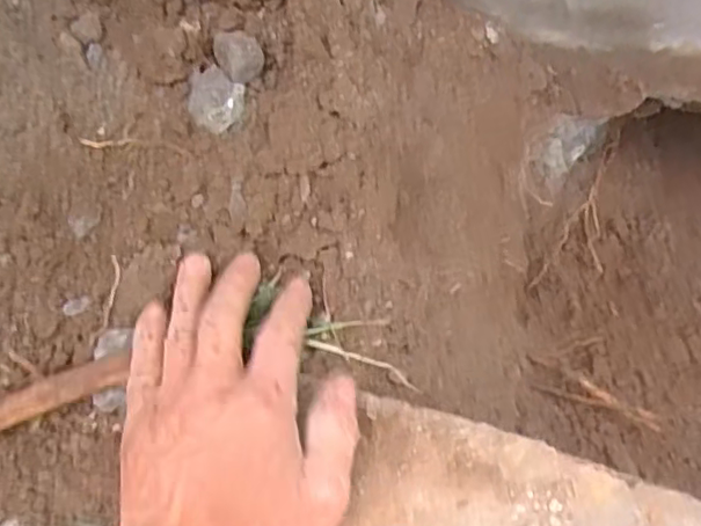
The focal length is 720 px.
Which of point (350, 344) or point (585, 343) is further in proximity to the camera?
point (585, 343)

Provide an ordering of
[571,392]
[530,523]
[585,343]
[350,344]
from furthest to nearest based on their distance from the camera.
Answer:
[585,343] > [571,392] > [350,344] > [530,523]

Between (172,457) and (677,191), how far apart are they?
1.910 ft

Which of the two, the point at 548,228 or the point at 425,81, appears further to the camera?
the point at 548,228

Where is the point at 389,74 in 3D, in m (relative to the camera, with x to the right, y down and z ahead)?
(0.024, -0.115, 0.440)

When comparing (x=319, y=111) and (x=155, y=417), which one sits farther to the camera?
(x=319, y=111)

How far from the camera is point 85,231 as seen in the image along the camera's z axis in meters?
0.39

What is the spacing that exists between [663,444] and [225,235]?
0.36 meters

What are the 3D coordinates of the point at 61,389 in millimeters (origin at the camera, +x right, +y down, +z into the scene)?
(-145, 64, 360)

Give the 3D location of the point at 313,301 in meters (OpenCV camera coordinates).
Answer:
(-0.020, 0.021, 0.385)

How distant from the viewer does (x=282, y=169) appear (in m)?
0.41

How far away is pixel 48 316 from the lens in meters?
0.38

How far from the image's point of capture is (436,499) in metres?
0.33

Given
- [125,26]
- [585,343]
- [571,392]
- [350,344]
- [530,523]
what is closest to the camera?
[530,523]

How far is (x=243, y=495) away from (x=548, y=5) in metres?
0.35

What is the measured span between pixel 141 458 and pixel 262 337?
0.08m

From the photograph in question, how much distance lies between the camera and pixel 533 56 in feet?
1.64

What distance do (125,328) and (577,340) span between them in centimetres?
37.0

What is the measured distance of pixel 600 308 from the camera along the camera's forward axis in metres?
0.63

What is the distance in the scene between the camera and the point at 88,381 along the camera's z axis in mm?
363

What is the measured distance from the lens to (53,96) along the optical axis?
0.39 metres

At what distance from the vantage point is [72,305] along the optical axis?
0.38 metres

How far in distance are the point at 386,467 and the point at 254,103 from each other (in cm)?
22.3
